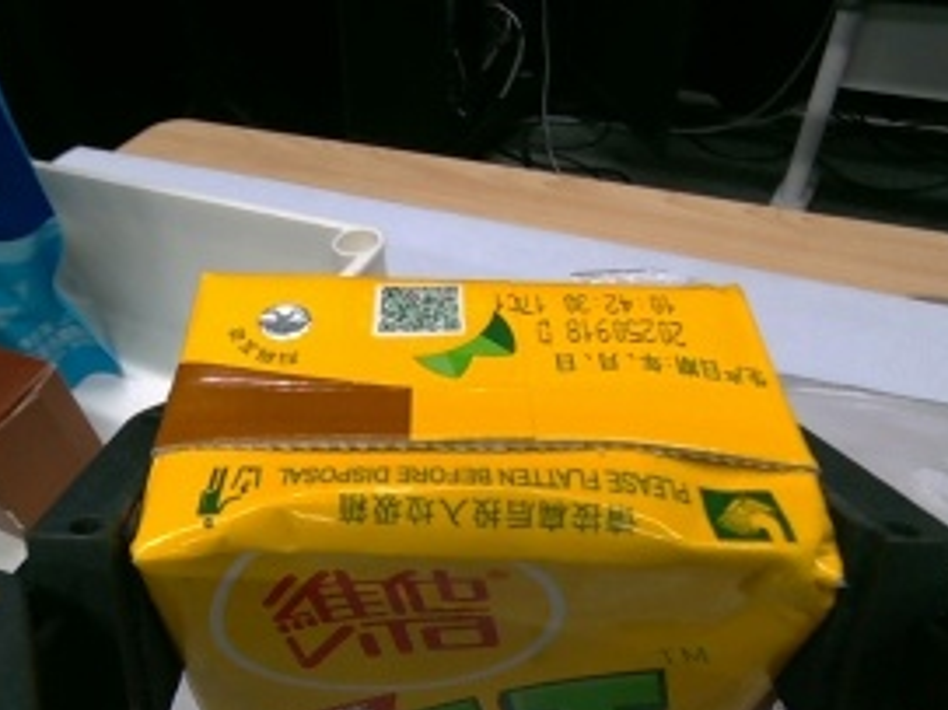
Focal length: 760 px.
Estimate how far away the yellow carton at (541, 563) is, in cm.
6.8
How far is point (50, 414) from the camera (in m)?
0.280
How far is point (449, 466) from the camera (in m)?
0.070
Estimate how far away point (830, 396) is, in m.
0.172
